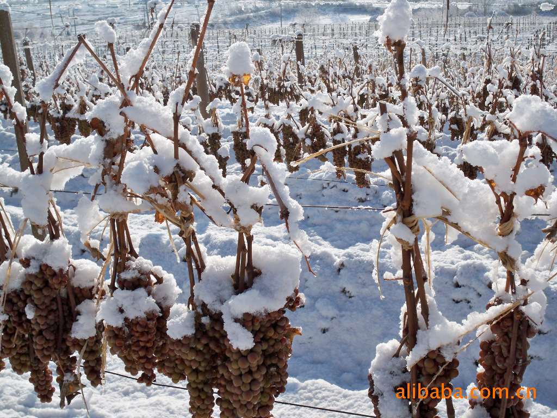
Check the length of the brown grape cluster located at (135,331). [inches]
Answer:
It's 6.5 in long.
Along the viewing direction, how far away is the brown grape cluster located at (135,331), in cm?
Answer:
I'd say 71.6 cm.
